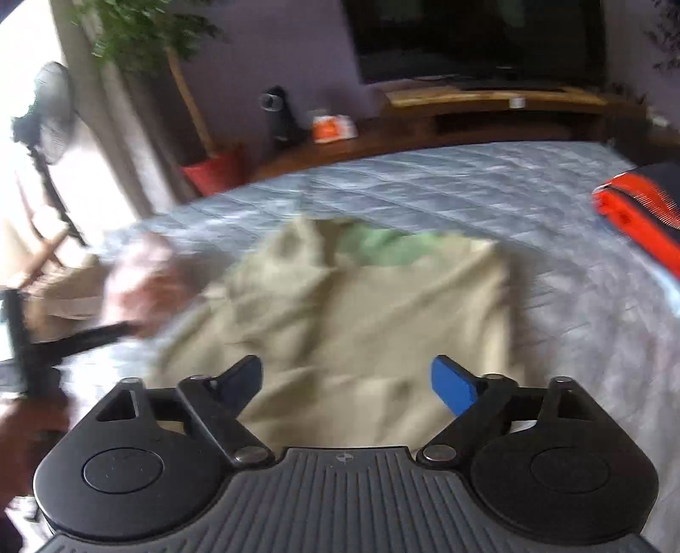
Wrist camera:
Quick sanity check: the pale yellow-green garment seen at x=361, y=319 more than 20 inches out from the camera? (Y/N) N
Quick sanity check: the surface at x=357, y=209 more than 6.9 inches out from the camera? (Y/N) Y
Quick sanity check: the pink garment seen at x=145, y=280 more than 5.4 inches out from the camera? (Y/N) Y
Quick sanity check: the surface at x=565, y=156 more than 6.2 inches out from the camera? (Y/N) Y
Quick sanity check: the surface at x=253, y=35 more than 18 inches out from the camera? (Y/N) Y
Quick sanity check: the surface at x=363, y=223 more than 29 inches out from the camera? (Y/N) N
